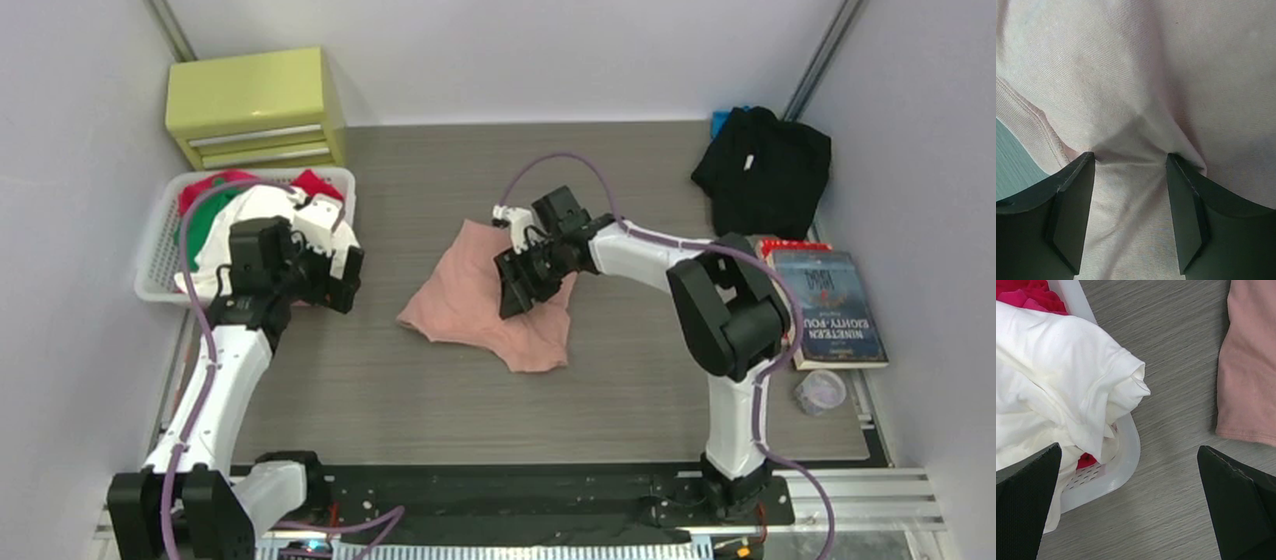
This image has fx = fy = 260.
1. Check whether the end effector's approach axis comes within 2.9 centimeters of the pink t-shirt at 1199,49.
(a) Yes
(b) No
(b)
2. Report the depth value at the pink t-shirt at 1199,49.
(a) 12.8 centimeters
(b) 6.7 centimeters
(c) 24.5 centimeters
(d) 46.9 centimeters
(a)
